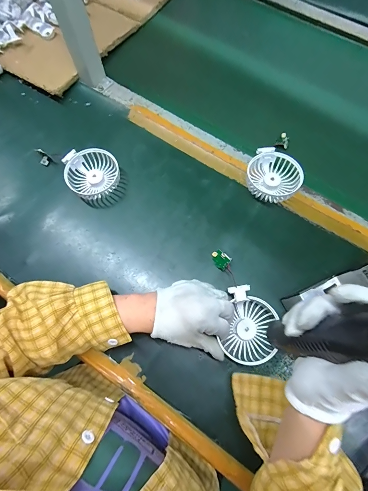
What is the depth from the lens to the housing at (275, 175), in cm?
46.0
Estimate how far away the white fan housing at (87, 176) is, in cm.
47.8
